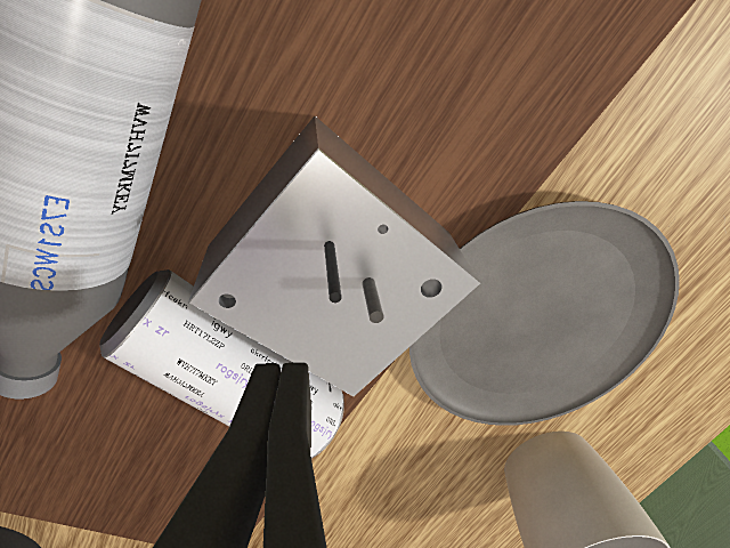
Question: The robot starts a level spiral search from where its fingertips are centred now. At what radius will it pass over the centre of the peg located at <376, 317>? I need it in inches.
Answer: 1.4

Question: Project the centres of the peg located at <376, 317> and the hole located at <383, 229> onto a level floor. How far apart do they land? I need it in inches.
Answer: 1.1

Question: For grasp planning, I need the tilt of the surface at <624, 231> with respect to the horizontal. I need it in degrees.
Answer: 18

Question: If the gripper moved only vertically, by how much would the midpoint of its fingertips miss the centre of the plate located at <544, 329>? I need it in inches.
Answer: 6.7

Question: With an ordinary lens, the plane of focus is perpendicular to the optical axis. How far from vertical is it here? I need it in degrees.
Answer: 58

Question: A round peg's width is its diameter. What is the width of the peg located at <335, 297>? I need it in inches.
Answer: 0.2

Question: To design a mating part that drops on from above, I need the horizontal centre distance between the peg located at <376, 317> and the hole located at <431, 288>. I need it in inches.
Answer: 1.2

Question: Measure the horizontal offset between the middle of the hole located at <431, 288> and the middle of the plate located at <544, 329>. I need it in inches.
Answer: 4.3

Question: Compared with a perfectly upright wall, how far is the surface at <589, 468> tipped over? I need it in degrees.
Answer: 7

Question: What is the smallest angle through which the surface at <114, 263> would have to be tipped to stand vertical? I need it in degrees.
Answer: 24

